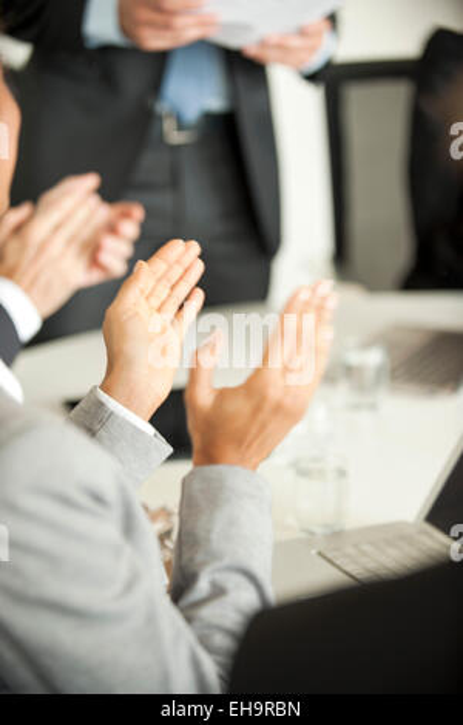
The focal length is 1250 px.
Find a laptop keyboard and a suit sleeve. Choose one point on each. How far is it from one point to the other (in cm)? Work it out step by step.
Laptop keyboard: at (389, 555), depth ≈ 141.8 cm
Suit sleeve: at (122, 439), depth ≈ 129.3 cm
Offset across the image ≈ 32.3 cm
Depth offset = 141.8 - 129.3 = 12.5 cm
Straight-line distance = √(offset across the image² + depth offset²) = √(32.3² + 12.5²) = 34.6 cm
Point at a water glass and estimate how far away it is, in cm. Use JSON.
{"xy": [321, 493], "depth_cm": 163.2}
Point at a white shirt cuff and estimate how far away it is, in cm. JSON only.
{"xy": [125, 413], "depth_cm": 130.8}
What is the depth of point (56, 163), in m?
2.284
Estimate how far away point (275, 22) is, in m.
2.057
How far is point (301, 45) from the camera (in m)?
2.064
